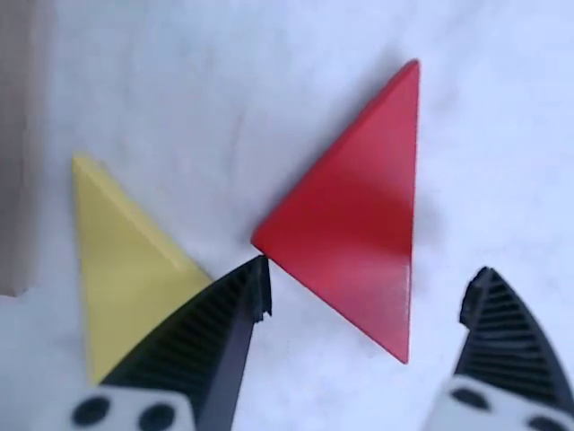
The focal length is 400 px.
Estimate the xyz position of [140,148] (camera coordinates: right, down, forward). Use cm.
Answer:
(-4.6, -2.0, 12.0)

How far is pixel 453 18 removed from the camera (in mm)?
108

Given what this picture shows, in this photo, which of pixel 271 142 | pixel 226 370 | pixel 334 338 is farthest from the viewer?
pixel 334 338

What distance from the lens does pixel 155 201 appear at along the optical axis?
4.92 inches

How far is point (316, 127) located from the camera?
0.386 feet

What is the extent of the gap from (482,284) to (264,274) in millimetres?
61

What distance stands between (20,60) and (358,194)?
10.1 cm

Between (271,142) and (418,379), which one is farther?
(418,379)

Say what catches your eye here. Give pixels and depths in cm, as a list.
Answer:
- red triangle (359, 233): 12.0 cm
- yellow triangle (125, 270): 12.6 cm

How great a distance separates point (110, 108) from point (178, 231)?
41 millimetres

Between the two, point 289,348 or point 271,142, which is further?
point 289,348

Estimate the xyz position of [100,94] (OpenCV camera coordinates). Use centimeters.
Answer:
(-5.6, -3.4, 11.5)

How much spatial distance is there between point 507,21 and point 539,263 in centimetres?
7.4

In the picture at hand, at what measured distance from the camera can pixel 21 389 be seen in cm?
14.8

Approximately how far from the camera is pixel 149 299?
129mm

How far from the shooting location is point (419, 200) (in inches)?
4.89

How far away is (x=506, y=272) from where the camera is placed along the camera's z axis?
131 mm

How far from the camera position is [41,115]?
117 mm
